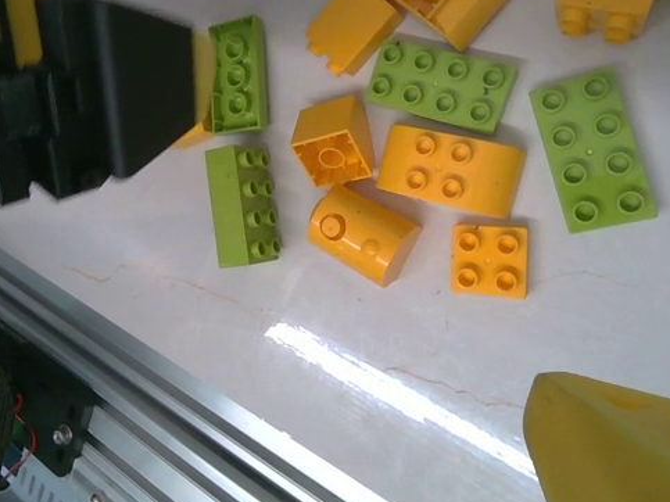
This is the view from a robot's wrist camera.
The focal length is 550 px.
If the image gets a direction arrow showing which way the gripper must move to reach the green lego at [598, 171], does it point left or right?
Answer: right
Which way should the green lego at [598, 171] slide to get farther from the centre of the photo, right or left?
Answer: right
Which word, left or right, makes 'the orange block at [358, 230] is not to the ___ of the gripper' true from the camera's view?
Answer: left
